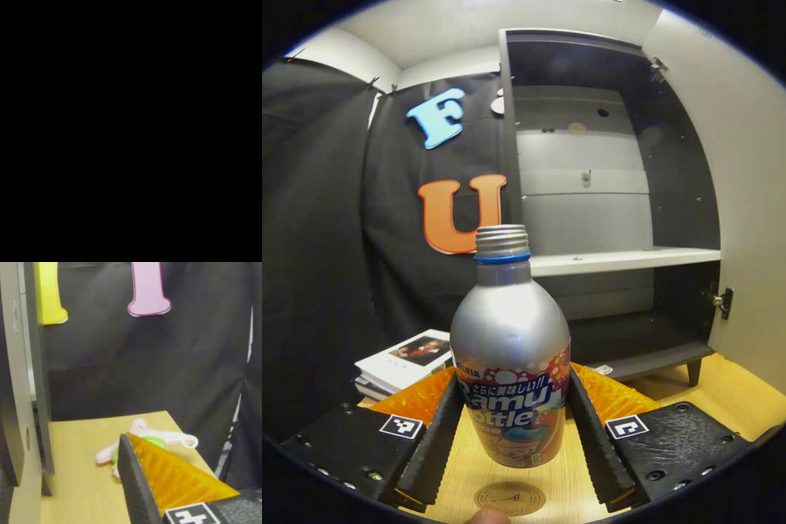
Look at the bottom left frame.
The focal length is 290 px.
<question>Give me the range from the camera to the point at <47, 273>. [m] Reply in plain English.</question>
<answer>The distance between the lens and the point at <47, 273> is 0.701 meters.</answer>
<question>Depth reading at the point at <137, 407>? [m] Reply in plain English.</question>
<answer>Relative to the camera, the point at <137, 407> sits at a depth of 1.000 meters.</answer>
<question>Is the point at <234, 276> in excess of 0.51 meters from the lens? (Y/N)</question>
<answer>Y</answer>
<question>If I'm looking through this camera, how far away is the point at <200, 383>? [m] Reply in plain English.</question>
<answer>The point at <200, 383> appears at a camera distance of 1.005 meters.</answer>
<question>Say whether the point at <89, 355> sits closer to the lens than the point at <249, 378> does. (Y/N)</question>
<answer>Y</answer>
<question>If you measured straight from the point at <166, 371> to the point at <234, 276> with a ruler, what would you get? [m] Reply in plain English.</question>
<answer>The distance separating the point at <166, 371> and the point at <234, 276> is roughly 0.433 meters.</answer>
